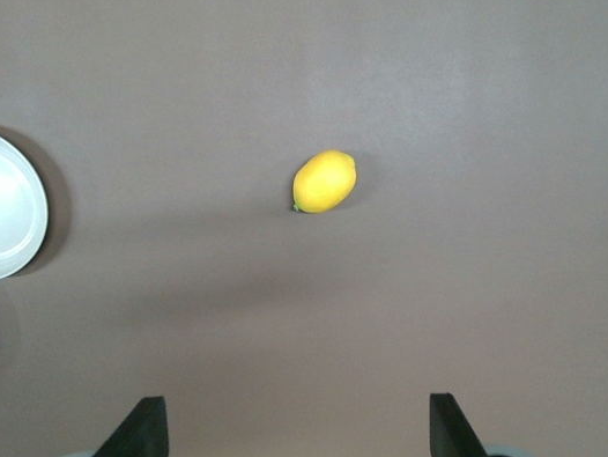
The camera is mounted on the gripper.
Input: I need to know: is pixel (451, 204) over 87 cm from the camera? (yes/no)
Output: No
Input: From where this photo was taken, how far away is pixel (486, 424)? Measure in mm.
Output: It's 629 mm away.
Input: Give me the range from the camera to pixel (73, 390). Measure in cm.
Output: Roughly 65.4 cm from the viewpoint.
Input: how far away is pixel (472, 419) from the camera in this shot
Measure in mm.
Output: That's 628 mm.
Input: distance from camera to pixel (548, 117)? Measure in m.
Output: Depth: 0.551 m.
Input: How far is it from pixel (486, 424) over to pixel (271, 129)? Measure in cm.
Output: I'd say 51.5 cm.
